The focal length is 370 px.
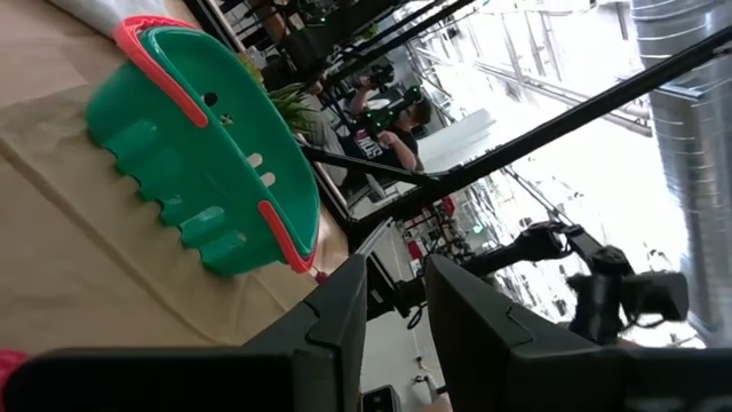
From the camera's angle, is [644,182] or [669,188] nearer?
[669,188]

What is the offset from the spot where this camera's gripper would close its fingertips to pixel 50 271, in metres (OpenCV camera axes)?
(-0.189, 0.016, 0.097)

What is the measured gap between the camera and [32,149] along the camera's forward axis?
0.761 ft

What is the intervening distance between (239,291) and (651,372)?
1.203 feet

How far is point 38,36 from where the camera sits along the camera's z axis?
0.922 feet

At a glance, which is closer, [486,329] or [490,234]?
[486,329]

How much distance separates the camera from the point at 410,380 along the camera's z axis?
3717mm

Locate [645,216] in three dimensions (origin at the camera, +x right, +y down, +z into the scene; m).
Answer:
(2.501, 0.066, 3.308)

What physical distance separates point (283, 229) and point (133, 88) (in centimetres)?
14.3

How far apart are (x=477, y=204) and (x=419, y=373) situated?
2.064m

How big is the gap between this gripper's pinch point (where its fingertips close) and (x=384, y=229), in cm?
72.7

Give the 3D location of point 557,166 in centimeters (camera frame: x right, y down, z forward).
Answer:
(219.0, -49.7, 426.8)

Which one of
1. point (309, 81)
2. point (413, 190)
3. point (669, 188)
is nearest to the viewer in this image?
point (309, 81)

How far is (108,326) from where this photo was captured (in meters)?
0.221

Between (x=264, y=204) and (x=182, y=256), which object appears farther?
(x=182, y=256)

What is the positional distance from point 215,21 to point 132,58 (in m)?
0.524

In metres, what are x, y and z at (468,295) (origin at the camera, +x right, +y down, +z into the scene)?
(0.021, 0.018, 0.078)

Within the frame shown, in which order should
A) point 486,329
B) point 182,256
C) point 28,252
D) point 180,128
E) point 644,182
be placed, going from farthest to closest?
point 644,182 → point 182,256 → point 180,128 → point 28,252 → point 486,329

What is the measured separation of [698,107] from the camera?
2.115m

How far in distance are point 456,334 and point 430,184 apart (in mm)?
749

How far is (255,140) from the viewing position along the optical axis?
41.5 centimetres

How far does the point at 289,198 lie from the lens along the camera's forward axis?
43.1cm

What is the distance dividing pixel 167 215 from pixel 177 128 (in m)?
0.082

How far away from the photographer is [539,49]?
395.3 centimetres

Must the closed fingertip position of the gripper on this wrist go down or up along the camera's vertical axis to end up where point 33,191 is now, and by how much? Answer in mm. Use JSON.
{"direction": "up", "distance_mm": 30}

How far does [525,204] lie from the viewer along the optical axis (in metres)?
4.367

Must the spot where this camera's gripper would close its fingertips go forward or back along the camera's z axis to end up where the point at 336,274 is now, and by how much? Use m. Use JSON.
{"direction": "back", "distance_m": 0.019}
